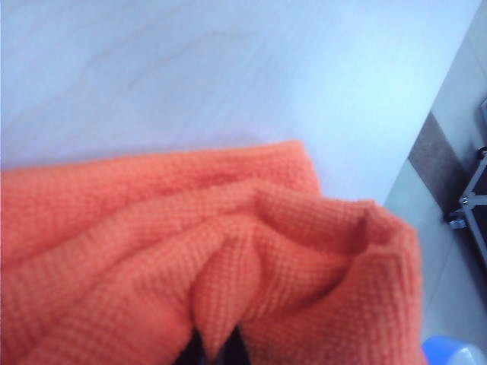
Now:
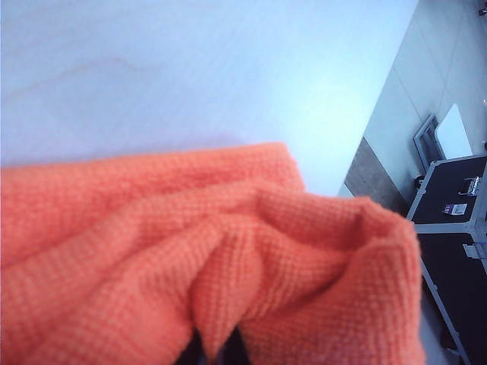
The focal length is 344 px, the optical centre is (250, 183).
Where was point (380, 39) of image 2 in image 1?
out of view
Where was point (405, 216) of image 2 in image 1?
[464, 187]
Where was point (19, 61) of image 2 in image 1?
out of view
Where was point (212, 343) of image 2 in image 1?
moved
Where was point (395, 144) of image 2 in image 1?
[459, 112]
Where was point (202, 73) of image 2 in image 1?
out of view
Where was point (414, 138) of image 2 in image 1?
[480, 107]
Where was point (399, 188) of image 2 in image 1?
[461, 158]
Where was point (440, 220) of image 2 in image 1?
out of view
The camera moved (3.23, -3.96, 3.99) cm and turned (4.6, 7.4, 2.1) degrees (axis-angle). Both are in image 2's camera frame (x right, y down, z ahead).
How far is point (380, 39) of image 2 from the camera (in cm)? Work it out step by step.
Match in image 1: out of view, so can't triangulate
Depth: about 21.5 cm
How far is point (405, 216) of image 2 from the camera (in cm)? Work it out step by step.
Match in image 1: (464, 187)
Lens distortion: small
Without the rotation = (464, 187) rotated by (-4.6, -7.4, -2.1) degrees = (408, 207)
Shift in y = 207 - 216 = -9 px, too small to triangulate
Depth: about 201.0 cm
